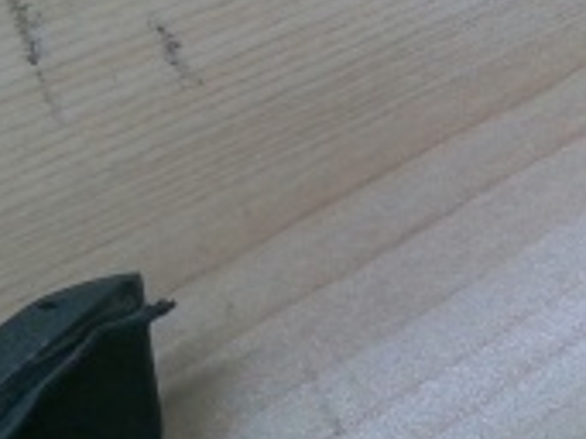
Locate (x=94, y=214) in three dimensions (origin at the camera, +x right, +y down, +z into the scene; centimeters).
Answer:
(-2.9, -0.1, 11.9)

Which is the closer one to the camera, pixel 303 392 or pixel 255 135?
pixel 303 392

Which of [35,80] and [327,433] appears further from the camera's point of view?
[35,80]

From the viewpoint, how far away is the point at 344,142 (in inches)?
4.67

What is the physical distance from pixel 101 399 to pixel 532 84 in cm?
8.1

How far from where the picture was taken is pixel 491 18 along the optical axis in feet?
0.415

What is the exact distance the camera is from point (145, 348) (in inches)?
3.37

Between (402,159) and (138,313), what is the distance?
4.9cm

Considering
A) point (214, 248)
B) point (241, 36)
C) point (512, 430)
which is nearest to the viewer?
point (512, 430)

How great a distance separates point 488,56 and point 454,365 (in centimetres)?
5.4

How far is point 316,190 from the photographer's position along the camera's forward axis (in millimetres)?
115

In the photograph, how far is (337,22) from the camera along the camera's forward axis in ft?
0.430

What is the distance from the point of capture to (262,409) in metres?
0.099

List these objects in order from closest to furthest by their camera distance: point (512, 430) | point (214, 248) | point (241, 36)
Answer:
1. point (512, 430)
2. point (214, 248)
3. point (241, 36)

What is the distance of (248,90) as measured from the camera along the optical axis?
12.6cm

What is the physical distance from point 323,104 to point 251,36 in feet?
0.065

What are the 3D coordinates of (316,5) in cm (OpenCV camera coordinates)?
(0.5, -3.7, 13.4)

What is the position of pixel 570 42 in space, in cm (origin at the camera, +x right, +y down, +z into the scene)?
(4.7, -3.0, 12.1)

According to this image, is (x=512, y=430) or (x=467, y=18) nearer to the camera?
(x=512, y=430)

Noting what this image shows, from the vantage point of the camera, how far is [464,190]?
4.36 inches

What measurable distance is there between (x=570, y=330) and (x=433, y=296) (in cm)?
2.0

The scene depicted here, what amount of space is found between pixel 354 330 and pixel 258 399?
0.051 ft

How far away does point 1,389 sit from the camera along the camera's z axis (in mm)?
68
